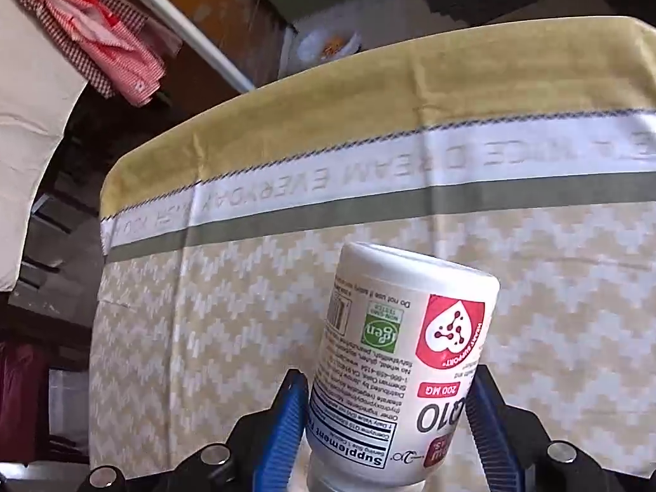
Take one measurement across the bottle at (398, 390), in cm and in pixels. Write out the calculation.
Physical size ~ 4.2 cm
Opposite edges: (315, 370), (463, 406)
Apparent size = sqrt((463 - 315)**2 + (406 - 370)**2) = 152 px
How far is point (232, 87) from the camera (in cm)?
117.4
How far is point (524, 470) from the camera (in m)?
0.07
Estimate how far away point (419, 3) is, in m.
1.34
